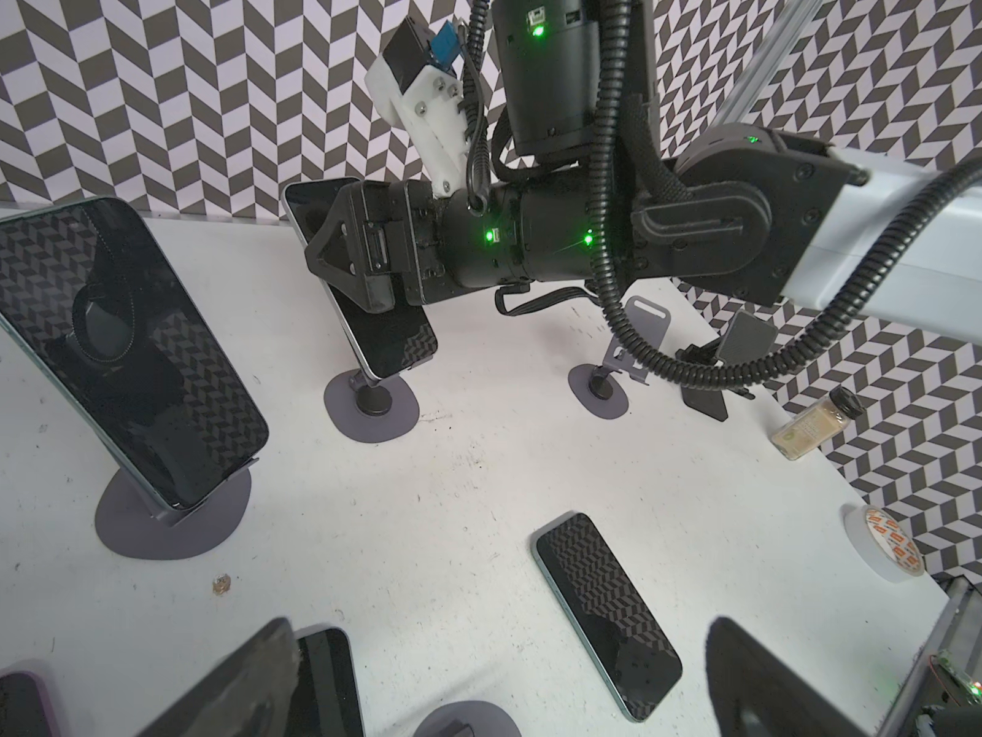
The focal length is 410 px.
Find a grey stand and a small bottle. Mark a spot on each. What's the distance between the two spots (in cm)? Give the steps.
Grey stand: pixel (372, 410), depth: about 38.3 cm
Small bottle: pixel (835, 410), depth: about 54.3 cm
Offset in the image plane: about 55.8 cm
Depth offset = 54.3 - 38.3 = 16.0 cm
Straight-line distance = sqrt(offset in the image plane^2 + depth offset^2) = sqrt(55.8^2 + 16.0^2) = 58.0 cm
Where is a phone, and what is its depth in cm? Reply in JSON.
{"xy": [617, 627], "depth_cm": 34.1}
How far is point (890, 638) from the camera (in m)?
0.46
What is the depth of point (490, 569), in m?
0.34
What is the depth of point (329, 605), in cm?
28.3
